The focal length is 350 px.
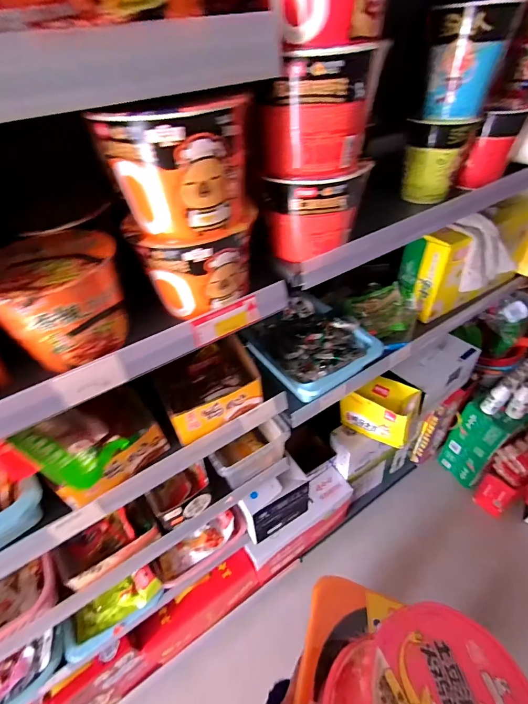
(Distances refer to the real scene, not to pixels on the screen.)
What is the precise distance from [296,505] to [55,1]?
87.6 centimetres

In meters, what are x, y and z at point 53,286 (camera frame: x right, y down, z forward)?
(-0.182, -0.057, 0.298)

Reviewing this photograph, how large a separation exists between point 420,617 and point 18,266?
45.2cm

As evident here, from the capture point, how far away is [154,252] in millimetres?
355

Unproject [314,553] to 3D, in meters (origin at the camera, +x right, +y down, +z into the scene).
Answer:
(0.230, 0.925, 1.588)

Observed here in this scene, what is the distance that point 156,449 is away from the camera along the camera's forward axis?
0.516 m

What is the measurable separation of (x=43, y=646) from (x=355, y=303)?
938mm

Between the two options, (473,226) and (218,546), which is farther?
(218,546)

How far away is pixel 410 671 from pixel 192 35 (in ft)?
1.627

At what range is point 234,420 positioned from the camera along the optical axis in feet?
1.825

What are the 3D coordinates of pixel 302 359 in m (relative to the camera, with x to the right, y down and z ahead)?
(0.075, 0.015, 0.672)

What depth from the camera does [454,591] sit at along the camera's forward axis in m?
1.499

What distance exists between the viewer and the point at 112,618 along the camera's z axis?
2.308ft

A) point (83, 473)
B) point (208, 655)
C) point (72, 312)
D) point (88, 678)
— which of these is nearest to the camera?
point (72, 312)

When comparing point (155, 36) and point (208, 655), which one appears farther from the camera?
point (208, 655)

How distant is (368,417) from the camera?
96.5 cm

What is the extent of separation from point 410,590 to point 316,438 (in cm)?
102.2

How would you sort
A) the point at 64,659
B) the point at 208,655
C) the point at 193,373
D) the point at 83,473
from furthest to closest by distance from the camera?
the point at 208,655 → the point at 64,659 → the point at 193,373 → the point at 83,473

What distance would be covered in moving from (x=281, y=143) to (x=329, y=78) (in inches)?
2.90

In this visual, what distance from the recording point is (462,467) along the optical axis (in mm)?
1368

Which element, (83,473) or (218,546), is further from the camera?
(218,546)

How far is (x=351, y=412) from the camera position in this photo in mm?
1005

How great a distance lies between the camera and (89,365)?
0.352 meters
